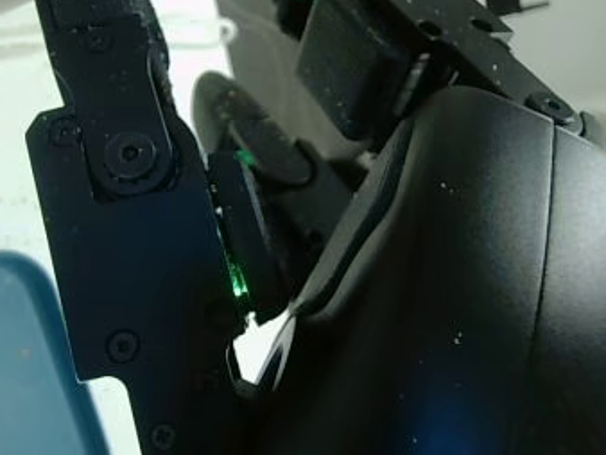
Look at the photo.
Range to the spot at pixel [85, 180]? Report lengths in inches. 2.8 inches.
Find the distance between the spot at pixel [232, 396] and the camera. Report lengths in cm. 7.0 centimeters.
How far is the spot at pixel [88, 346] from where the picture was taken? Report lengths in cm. 7.0 centimeters.
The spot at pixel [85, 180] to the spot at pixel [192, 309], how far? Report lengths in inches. 0.9 inches.
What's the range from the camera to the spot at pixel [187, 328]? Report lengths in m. 0.070 meters.
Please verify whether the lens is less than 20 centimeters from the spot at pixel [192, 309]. Yep.
